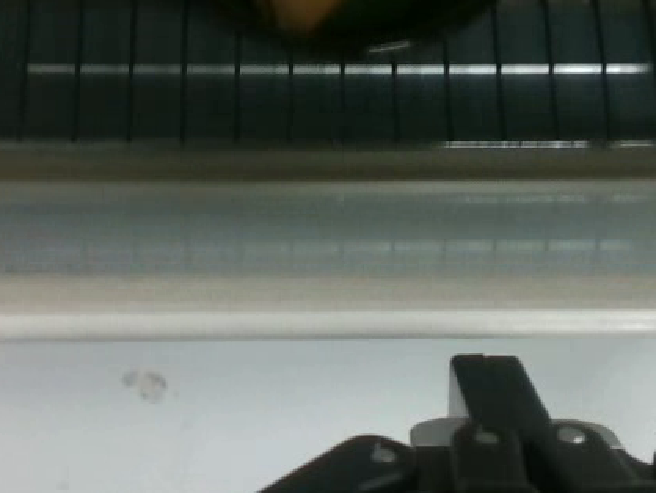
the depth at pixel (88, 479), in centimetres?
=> That's 41.3 centimetres.
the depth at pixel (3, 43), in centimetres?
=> That's 46.5 centimetres.
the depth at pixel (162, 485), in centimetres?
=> That's 41.3 centimetres.
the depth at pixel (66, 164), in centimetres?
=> That's 43.7 centimetres.
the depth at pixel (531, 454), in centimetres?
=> That's 13.7 centimetres.
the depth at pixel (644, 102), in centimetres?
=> That's 46.4 centimetres.
